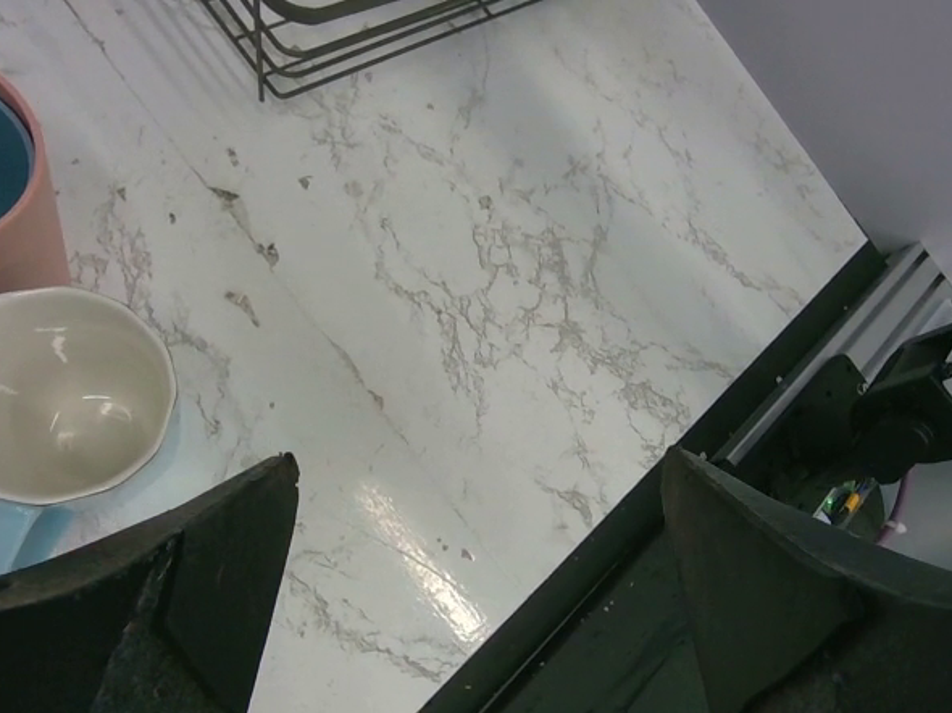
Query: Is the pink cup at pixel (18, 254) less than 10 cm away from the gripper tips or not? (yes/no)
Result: no
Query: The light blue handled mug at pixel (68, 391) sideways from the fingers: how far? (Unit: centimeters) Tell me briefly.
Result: Around 21.0 cm left.
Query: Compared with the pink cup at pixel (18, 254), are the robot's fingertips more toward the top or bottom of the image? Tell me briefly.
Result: The robot's fingertips are nearer the bottom of the image than the pink cup at pixel (18, 254).
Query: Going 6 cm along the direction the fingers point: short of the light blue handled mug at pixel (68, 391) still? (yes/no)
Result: yes
